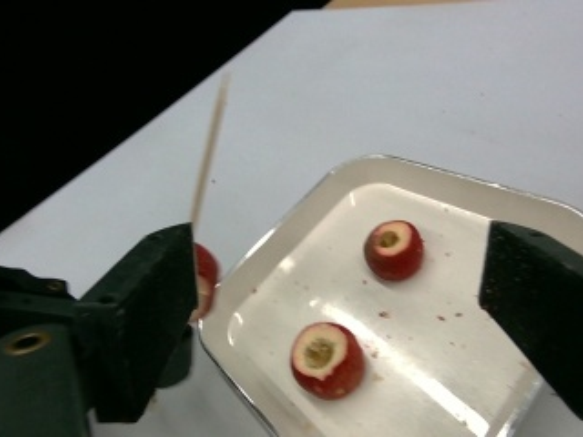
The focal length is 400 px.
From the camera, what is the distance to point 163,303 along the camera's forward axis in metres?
0.078

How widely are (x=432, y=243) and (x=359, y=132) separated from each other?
12.9cm

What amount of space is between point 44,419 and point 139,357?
0.022 m

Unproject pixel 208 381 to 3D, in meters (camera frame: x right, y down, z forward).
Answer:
(-0.043, 0.084, 0.205)

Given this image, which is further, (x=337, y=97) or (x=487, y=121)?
(x=337, y=97)

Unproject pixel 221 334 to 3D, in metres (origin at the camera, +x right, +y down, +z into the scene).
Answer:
(-0.038, 0.062, 0.215)

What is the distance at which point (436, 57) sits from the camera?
1.074ft

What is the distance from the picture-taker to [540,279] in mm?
75

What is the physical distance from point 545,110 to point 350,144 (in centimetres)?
12.6

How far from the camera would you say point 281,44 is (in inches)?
19.92

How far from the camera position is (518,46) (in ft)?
0.950

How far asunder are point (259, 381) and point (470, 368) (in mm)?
95

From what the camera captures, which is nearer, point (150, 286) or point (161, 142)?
point (150, 286)

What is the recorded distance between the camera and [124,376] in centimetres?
6.5

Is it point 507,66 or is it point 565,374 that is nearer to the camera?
point 565,374

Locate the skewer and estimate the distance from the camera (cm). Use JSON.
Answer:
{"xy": [212, 150], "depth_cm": 36.6}

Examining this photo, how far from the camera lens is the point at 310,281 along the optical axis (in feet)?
0.714

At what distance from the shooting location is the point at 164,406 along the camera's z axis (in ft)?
0.673
